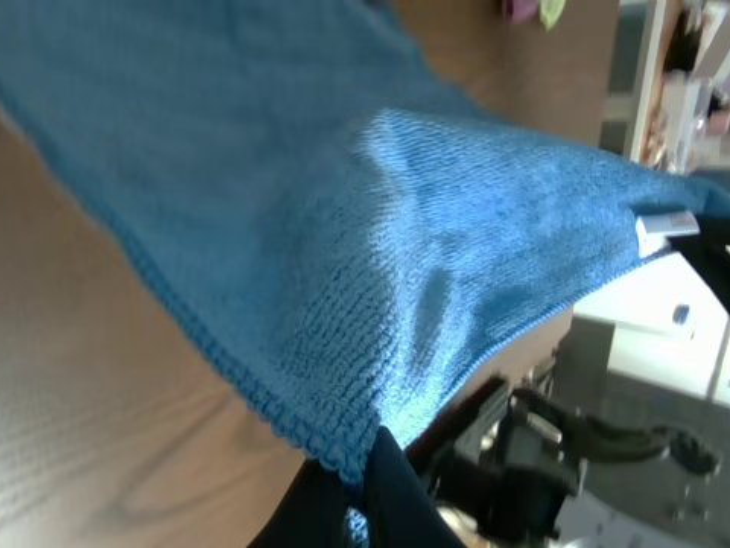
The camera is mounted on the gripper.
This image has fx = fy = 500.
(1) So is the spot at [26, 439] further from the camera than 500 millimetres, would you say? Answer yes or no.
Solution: No
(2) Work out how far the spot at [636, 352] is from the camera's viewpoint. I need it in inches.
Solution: The distance from the camera to the spot at [636, 352] is 142.7 inches.
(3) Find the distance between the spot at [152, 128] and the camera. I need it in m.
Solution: The camera sees the spot at [152, 128] at a depth of 0.245 metres.
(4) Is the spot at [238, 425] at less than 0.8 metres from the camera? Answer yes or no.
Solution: Yes
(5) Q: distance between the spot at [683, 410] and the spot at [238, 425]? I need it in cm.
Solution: The vector from the spot at [683, 410] to the spot at [238, 425] has a length of 391.5 centimetres.
